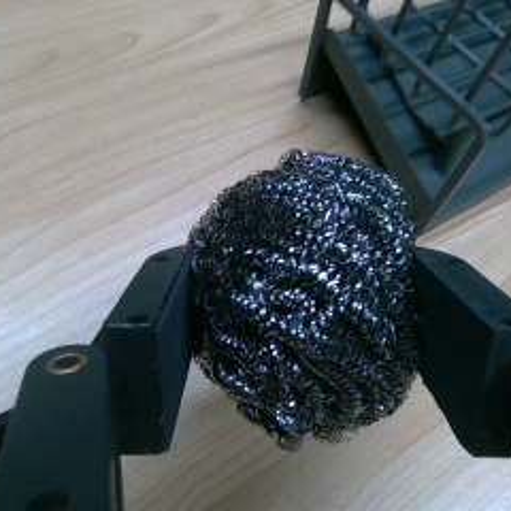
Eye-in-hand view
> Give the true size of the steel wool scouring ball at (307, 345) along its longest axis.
0.06 m
